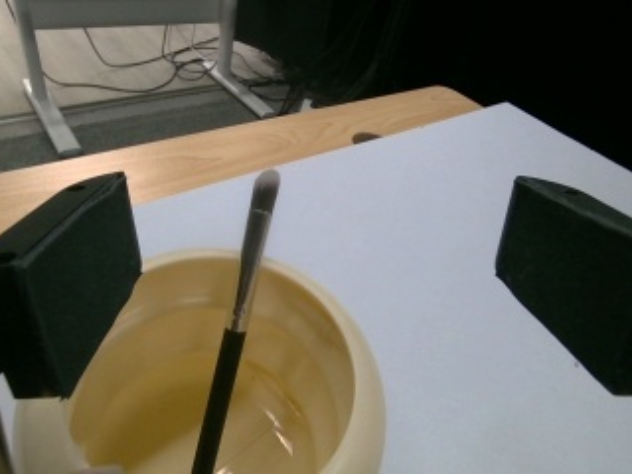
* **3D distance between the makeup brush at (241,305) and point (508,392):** 7 inches
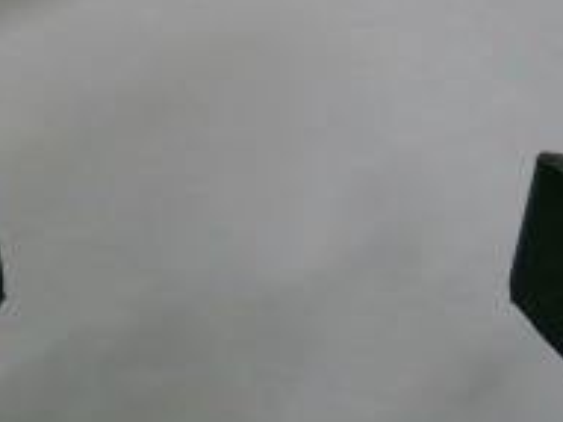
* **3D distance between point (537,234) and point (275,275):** 2 inches
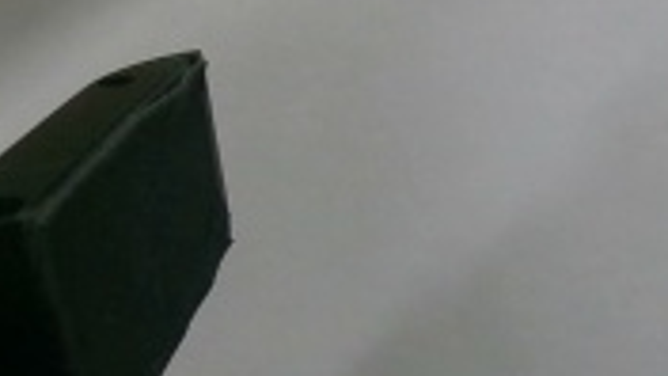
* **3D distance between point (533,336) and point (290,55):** 3 inches
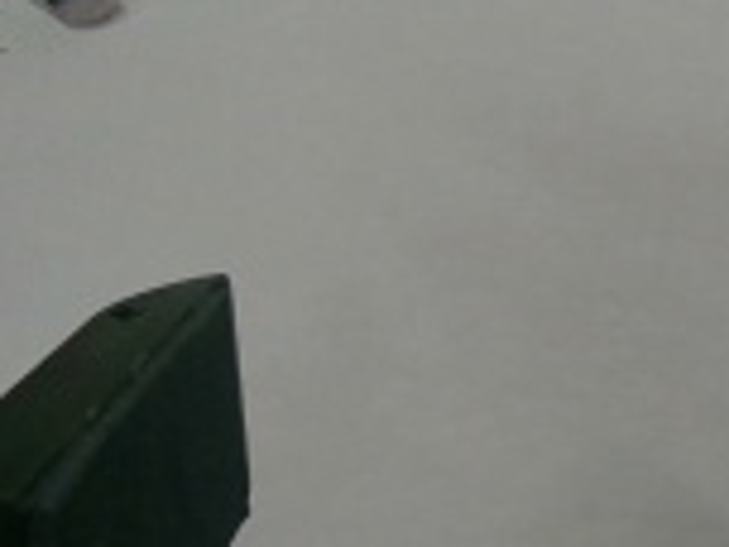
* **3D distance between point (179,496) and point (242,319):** 3 inches
